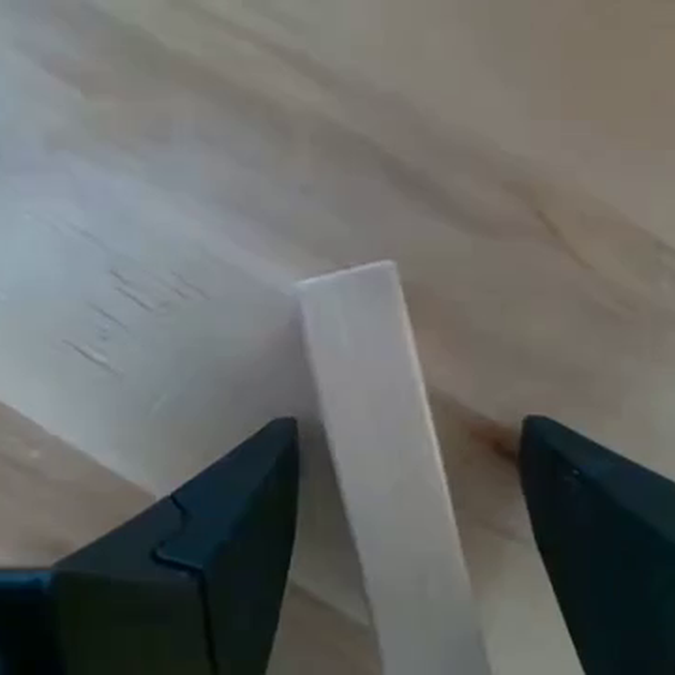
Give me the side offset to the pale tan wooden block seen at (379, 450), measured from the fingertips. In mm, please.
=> 8 left
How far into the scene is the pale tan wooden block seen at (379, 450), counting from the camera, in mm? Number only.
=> 94
